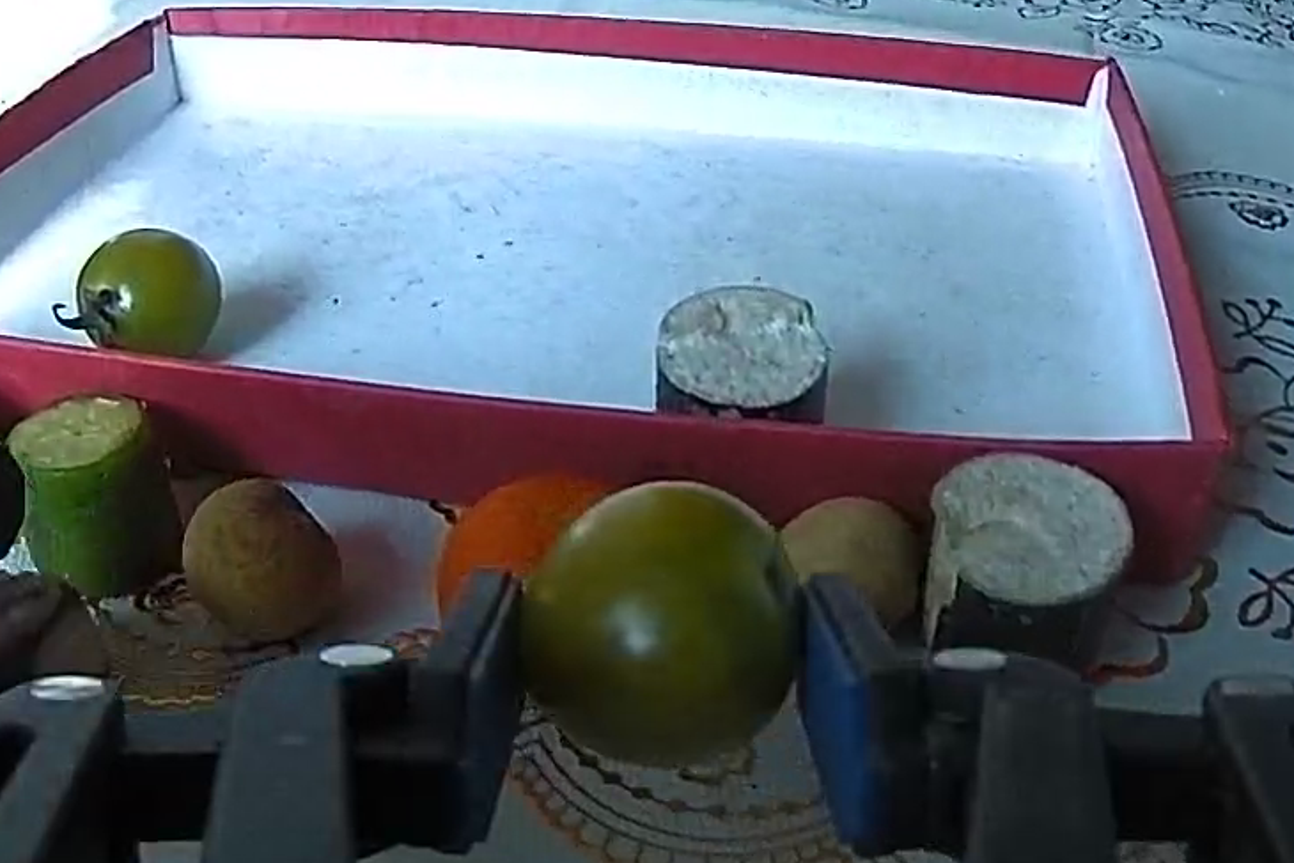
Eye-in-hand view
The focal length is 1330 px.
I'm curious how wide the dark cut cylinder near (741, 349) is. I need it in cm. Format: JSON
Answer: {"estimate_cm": 3}
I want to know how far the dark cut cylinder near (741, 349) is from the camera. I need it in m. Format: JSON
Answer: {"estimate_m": 0.25}
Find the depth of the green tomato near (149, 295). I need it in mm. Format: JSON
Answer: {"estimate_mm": 286}
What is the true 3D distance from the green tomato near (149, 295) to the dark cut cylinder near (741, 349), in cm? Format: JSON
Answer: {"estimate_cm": 14}
